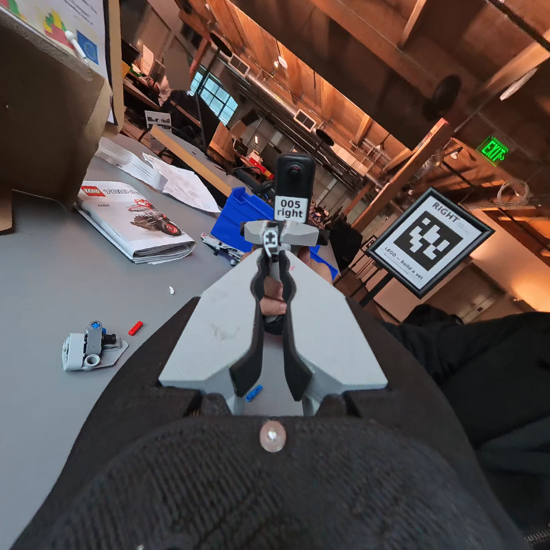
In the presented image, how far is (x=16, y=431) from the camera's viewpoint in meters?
0.111

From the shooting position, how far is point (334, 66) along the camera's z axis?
3.566m

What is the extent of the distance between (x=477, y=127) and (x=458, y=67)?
0.786 m

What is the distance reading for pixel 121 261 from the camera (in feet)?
0.814

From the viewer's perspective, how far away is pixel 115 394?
0.201 feet

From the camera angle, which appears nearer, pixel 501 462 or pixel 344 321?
pixel 344 321

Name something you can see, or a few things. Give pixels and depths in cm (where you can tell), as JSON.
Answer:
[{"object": "grey table", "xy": [59, 282], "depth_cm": 18.4}, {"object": "red pin", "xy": [135, 328], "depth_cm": 19.1}, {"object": "blue bin", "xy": [238, 220]}, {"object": "blue pin", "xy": [254, 392]}, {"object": "instruction booklet", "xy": [134, 223], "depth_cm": 28.2}, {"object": "cardboard box", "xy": [44, 104], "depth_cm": 20.3}]

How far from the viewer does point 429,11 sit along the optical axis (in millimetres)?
2670

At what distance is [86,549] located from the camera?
0.120 feet

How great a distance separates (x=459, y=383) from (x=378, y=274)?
16.105ft

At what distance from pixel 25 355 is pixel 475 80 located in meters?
4.632

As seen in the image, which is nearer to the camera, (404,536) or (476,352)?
(404,536)

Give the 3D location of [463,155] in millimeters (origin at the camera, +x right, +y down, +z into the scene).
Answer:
(3286, -2070, 4013)

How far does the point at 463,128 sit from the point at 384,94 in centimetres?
122.2

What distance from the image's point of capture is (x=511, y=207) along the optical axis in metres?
3.510

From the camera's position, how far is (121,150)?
435 millimetres

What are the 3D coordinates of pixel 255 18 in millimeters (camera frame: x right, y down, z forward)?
(-310, -4052, 3649)

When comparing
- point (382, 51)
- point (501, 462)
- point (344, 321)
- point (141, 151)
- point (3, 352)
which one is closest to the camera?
point (344, 321)
